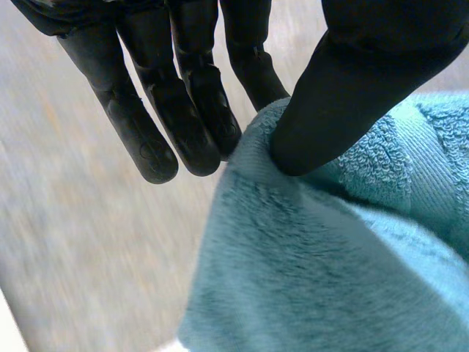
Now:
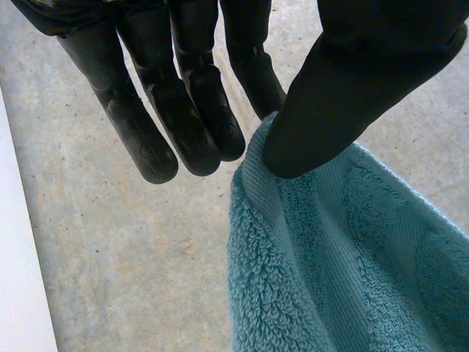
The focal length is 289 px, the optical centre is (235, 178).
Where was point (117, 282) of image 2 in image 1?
[54, 213]
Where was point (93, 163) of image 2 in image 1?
[10, 88]
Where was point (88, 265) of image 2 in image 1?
[19, 197]
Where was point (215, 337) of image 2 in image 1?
[157, 257]
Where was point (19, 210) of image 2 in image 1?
out of view
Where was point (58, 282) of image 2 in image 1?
out of view
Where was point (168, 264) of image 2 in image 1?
[106, 193]
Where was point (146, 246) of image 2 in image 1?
[81, 176]
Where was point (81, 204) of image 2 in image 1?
[2, 134]
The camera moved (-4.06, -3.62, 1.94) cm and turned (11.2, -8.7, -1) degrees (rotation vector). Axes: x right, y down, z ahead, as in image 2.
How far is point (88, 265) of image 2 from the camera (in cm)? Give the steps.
Same point in image 1: (19, 197)
Lens distortion: small
Corrected for the turn = (19, 197) rotated by (-11.2, 8.7, 1) degrees = (75, 247)
Disparity in y = 247 - 265 = -18 px
Pixels from centre = 247 - 178 = 69 px
Depth = (focal length * move down - pixels from centre * move ahead) / disparity = (289 * (-3.62) - 69 * 1.94) / (-18) = (-1046.18 - 133.86) / (-18) = -1180.04 / (-18) = 65.6 cm
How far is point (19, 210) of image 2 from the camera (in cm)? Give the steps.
Same point in image 1: out of view, so can't triangulate
Estimated depth: about 64.5 cm
